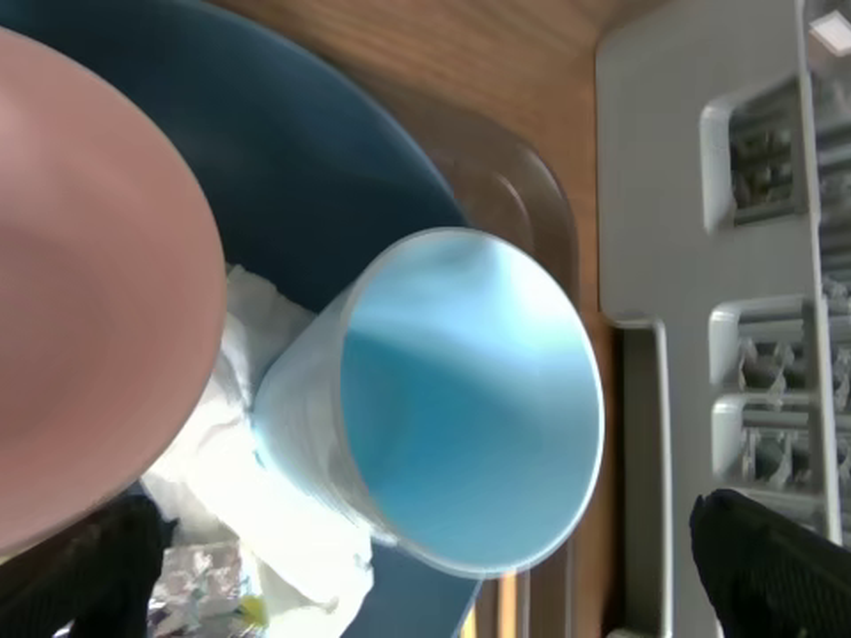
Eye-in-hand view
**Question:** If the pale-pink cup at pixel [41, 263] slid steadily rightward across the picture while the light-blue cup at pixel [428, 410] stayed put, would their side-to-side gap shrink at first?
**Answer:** Yes.

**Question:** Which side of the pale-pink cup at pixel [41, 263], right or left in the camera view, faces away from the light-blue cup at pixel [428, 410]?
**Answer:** Left.

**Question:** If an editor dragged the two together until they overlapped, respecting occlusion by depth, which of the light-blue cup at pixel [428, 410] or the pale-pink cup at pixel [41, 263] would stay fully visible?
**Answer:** The pale-pink cup.

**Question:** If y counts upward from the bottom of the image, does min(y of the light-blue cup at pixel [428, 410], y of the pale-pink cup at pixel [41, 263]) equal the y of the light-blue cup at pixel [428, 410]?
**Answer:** Yes.

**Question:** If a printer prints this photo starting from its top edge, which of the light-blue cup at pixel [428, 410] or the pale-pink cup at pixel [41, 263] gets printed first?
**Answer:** The pale-pink cup.

